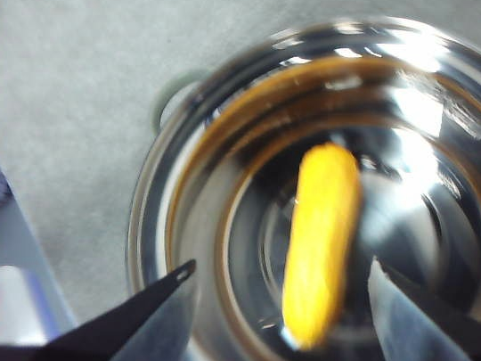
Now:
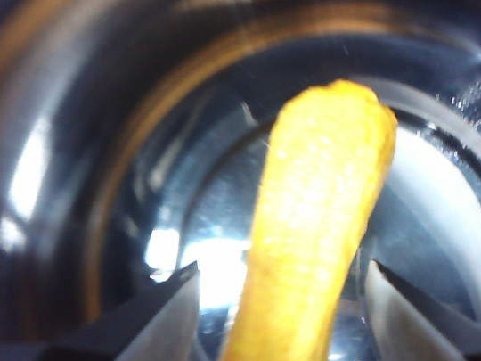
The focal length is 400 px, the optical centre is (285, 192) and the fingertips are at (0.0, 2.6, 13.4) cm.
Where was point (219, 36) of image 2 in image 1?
[272, 141]
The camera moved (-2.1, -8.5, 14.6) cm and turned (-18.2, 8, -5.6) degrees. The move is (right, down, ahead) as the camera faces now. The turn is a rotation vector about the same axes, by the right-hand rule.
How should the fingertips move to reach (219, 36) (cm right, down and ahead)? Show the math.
In image 1: (272, 141)
Lens distortion: small
Corrected for the turn = (272, 141) rotated by (18.2, -8, 5.6) degrees = (223, -4)
Disparity in y = -4 − 36 = -40 px
Pixels from centre = -4 − 192 = -196 px
Depth = (focal length × move down − pixels from centre × move ahead) / disparity = (400 × (-8.5) − (-196) × 14.6) / (-40) = (-3400 − (-2861.6)) / (-40) = -538.4 / (-40) = 13.5 cm
Right of the camera = (x − centre x) × depth / focal length = (219 − 285) × 13.5 / 400 = -2.2 cm
Down from the camera = (y − centre y) × depth / focal length = (36 − 192) × 13.5 / 400 = -5.3 cm
Offset = (right, down, depth) − fingertips = (-2.2, -5.3, 13.5) − (0.0, 2.6, 13.4) = (-2.2, -7.9, 0.1) cm
Between the fingers? no
